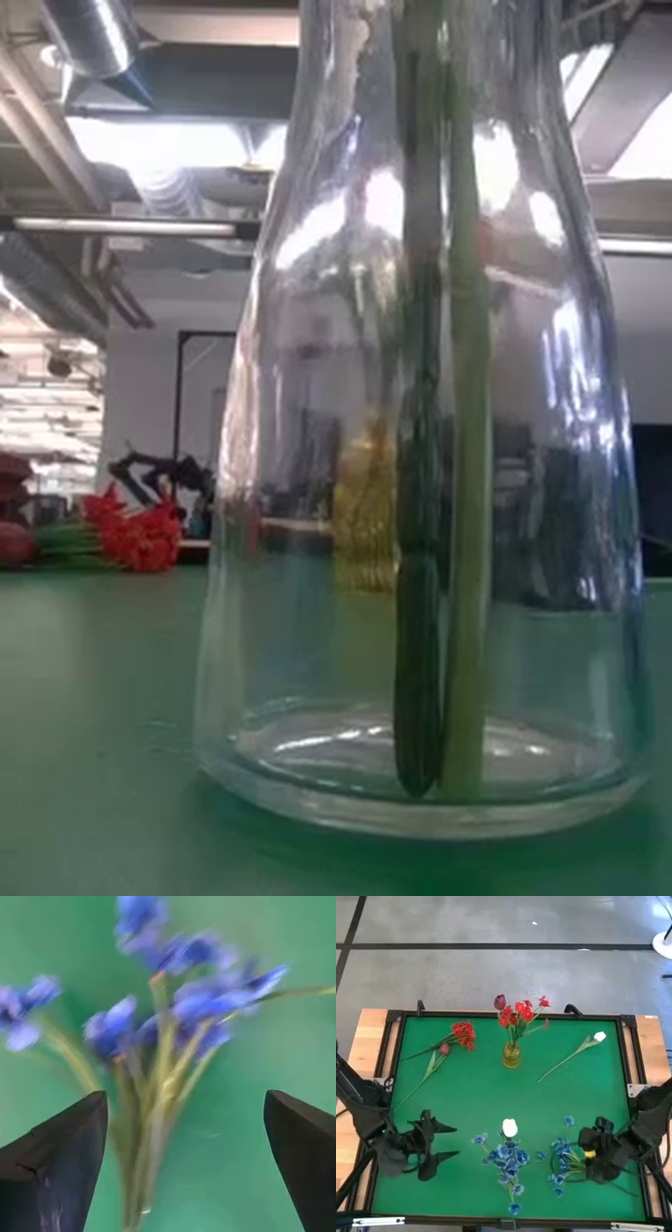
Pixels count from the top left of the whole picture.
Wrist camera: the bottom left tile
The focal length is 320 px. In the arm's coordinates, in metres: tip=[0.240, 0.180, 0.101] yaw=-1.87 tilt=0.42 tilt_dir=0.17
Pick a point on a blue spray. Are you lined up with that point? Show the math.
Blue spray: pixel (169, 1024)
Where the gripper would land: (205, 1081)
Offset right in the picture ≈ -0.019 m
Offset up in the picture ≈ 0.036 m
Picture right, in the arm's axes = (cos(yaw), sin(yaw)) = (cos(-1.87), sin(-1.87)) = (-0.295, -0.956)
Picture up, in the arm's axes = (-sin(yaw), cos(yaw)) = (0.956, -0.295)
Move = offset right · picture right + offset up · picture up = -0.019 · (-0.295, -0.956) + 0.036 · (0.956, -0.295) = (0.040, 0.008) m
Target = tip + move = (0.240, 0.180) + (0.040, 0.008) = (0.280, 0.188) m
Distance to move = √(0.040² + 0.008²) = 0.041 m
Lined up (within 0.02 m)? 0.041 ≥ 0.02, so no
